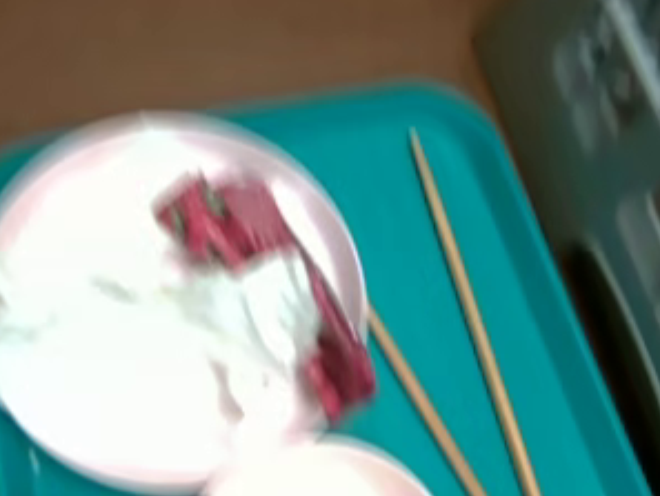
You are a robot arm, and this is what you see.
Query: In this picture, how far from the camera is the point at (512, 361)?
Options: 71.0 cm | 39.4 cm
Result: 39.4 cm
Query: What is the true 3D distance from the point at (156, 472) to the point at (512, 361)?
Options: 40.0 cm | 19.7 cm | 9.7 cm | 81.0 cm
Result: 19.7 cm
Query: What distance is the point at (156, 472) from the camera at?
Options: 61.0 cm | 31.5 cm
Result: 31.5 cm
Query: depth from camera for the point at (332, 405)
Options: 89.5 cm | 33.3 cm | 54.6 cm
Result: 33.3 cm
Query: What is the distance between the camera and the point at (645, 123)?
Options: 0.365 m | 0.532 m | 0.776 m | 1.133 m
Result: 0.365 m
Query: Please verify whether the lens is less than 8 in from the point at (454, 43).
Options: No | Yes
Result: No
